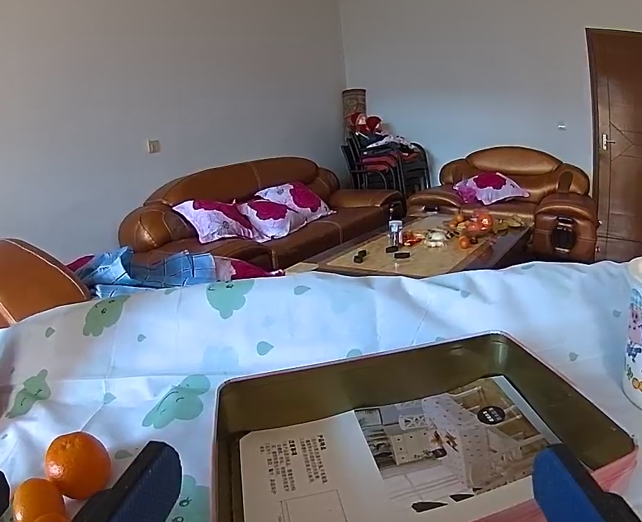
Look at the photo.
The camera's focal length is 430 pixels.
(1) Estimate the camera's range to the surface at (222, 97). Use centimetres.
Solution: 324.2
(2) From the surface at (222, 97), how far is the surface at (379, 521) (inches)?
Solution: 137.3
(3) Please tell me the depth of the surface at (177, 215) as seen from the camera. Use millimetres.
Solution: 2530
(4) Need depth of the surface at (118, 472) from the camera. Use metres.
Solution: 0.240
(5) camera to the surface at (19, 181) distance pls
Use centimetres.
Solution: 201.2
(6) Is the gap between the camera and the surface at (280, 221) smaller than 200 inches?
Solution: Yes
